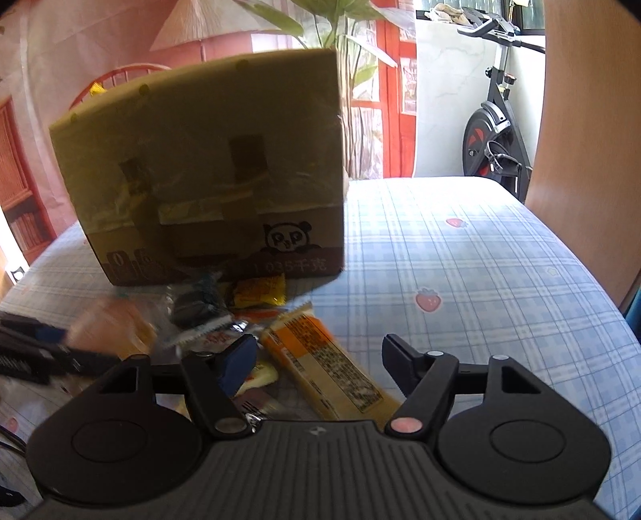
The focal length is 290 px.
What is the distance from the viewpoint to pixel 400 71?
1.891ft

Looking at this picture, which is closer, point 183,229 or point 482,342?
point 482,342

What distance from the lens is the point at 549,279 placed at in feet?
0.843

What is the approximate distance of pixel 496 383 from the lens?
0.220 feet

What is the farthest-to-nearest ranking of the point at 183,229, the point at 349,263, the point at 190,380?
the point at 349,263, the point at 183,229, the point at 190,380

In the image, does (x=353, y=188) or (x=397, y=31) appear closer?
(x=353, y=188)

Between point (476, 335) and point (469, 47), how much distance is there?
165.4 cm

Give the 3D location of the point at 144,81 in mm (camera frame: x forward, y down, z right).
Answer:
(176, -148, -138)

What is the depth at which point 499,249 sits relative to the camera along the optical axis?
0.307m

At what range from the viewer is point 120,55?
417mm

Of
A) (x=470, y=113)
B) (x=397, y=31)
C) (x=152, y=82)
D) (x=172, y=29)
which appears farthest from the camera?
(x=470, y=113)

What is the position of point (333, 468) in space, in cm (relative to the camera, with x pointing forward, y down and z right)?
(4.4, 3.6, 0.3)

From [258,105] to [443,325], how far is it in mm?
230

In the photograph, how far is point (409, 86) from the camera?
0.602 m

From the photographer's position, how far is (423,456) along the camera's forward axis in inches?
1.78

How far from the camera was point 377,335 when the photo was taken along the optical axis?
23.5cm

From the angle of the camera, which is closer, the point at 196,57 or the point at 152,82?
the point at 152,82

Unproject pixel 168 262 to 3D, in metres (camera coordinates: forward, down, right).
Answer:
(0.287, -0.004, -0.155)

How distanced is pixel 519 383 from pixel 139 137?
28.8 cm

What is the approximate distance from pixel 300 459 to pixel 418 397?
3.5 cm

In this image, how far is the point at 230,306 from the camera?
272mm

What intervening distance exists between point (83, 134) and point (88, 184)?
55 millimetres

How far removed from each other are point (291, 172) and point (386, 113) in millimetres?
526
